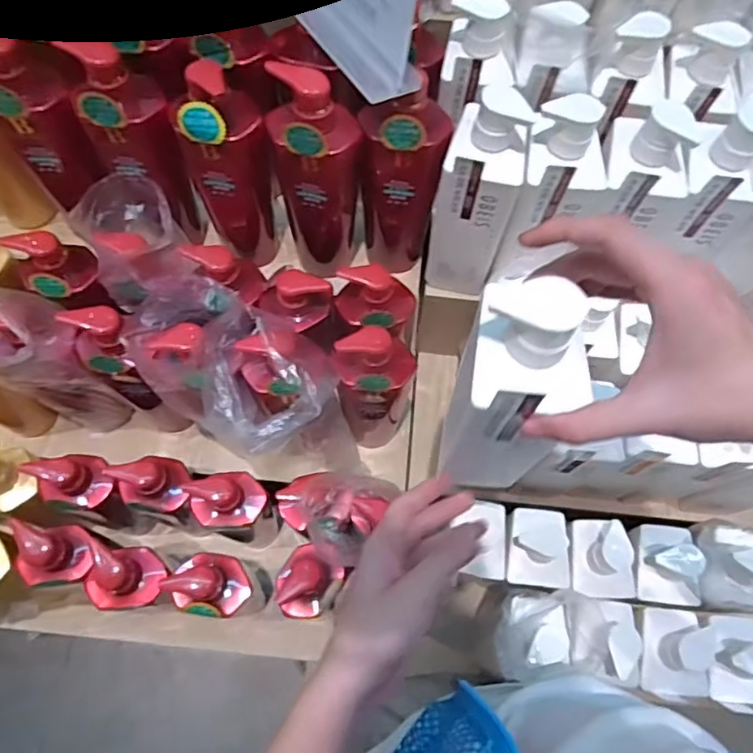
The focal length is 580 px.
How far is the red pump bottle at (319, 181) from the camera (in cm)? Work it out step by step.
Edges: (289, 63), (333, 275)
Actual size ≈ 22.0 cm
Apparent size = √((333 - 289)² + (275 - 63)²) = 217 px
Distance from the camera = focal length · actual size / apparent size = 580 · 22.0 / 217 = 58.8 cm
